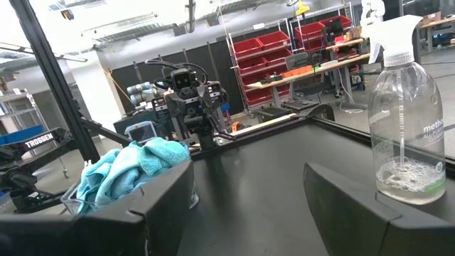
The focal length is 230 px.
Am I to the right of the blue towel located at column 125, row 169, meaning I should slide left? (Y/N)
Y.
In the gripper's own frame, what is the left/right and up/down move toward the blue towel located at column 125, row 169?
207 mm to the left / 168 mm down.
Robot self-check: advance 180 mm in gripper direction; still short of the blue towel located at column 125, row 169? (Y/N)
Y.
